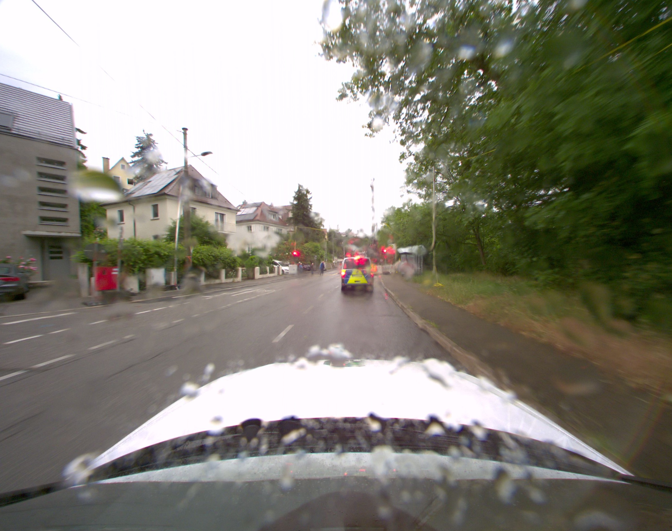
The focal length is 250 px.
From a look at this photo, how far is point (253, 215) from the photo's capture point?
1687 inches

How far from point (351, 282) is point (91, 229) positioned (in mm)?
19950

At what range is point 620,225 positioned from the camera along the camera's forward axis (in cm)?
422

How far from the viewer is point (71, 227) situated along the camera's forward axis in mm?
15073

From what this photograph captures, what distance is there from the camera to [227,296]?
11.3m

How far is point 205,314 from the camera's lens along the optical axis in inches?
293

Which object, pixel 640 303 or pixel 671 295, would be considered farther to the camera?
pixel 640 303

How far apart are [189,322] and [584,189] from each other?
29.2 ft

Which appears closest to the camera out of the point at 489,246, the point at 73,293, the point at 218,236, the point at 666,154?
the point at 666,154

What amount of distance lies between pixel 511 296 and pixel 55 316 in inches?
483

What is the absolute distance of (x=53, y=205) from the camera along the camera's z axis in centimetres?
1477

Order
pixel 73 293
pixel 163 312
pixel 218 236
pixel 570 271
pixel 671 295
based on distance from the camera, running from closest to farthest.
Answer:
pixel 671 295
pixel 570 271
pixel 163 312
pixel 73 293
pixel 218 236

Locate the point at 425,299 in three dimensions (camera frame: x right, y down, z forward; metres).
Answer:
(3.10, 1.28, 9.25)

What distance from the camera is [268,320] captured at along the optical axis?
6693 millimetres

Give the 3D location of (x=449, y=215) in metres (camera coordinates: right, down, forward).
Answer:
(7.50, -3.29, 17.29)

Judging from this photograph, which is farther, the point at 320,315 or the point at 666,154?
the point at 320,315

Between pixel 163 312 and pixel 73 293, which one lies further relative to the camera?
pixel 73 293

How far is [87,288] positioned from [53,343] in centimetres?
796

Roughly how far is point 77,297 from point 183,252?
5217mm

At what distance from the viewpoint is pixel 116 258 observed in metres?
11.3

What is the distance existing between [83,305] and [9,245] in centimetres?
1023

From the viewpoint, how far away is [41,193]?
1421 cm

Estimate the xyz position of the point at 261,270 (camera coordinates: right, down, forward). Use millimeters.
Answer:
(-8230, 644, 26183)
